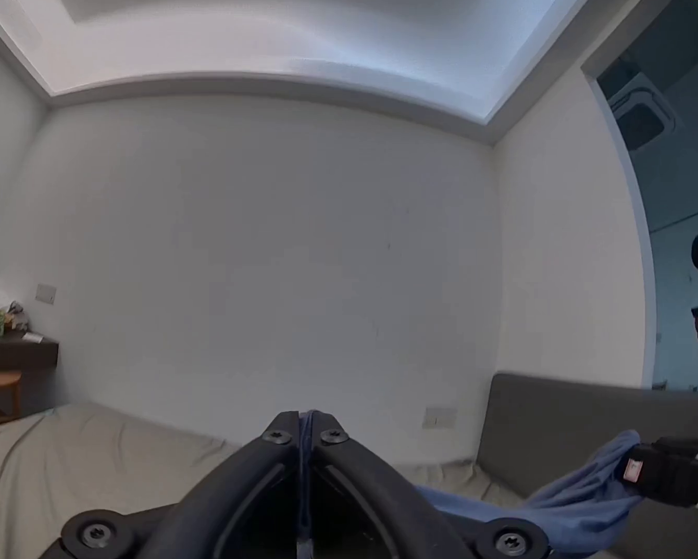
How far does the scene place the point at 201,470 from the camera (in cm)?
82.6

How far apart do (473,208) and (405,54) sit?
106.7cm

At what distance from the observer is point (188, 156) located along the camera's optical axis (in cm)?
134.1

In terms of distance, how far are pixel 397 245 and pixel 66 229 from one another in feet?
6.056

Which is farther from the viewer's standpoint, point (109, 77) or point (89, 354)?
point (109, 77)

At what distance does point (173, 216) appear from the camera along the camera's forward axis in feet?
4.160

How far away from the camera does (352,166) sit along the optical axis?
147.5 cm

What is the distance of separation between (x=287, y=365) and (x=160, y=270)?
29.72 inches

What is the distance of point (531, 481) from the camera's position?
854mm

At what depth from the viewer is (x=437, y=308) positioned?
140.5cm

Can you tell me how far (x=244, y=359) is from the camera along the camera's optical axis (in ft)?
3.979

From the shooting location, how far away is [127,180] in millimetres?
1256

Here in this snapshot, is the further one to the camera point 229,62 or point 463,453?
point 229,62

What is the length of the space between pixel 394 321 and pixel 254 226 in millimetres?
788

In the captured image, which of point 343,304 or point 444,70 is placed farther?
point 444,70

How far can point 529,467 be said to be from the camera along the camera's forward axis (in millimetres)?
894

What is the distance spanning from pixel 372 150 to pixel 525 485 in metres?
1.741

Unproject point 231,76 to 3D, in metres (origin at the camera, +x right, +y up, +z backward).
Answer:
(-0.625, 1.158, -1.333)

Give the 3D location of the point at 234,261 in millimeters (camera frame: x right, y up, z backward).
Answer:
(-520, 84, -1282)

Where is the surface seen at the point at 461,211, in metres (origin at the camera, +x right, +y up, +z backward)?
(0.621, 0.365, -1.533)

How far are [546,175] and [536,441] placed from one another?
118.1cm
